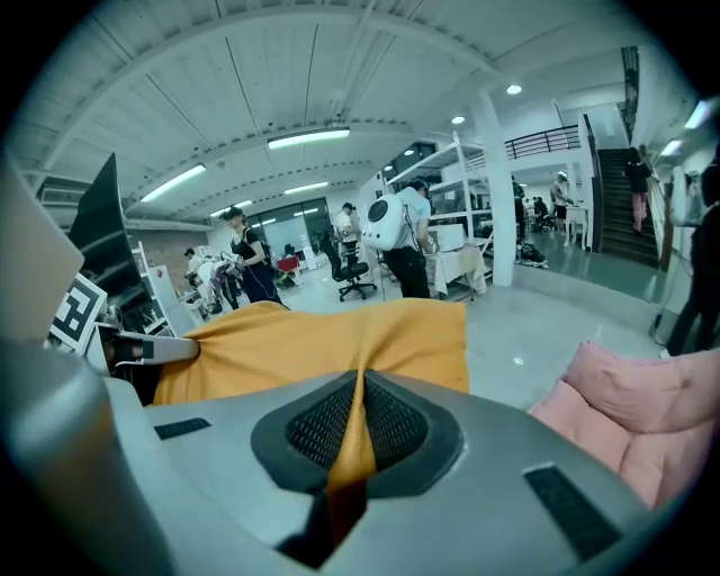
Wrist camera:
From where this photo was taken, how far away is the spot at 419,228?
1.22 metres
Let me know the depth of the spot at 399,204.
1.08 metres
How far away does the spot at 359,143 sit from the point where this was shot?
2.85 metres
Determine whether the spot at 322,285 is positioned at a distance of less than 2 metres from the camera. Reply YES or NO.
NO
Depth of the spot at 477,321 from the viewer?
1.48 metres
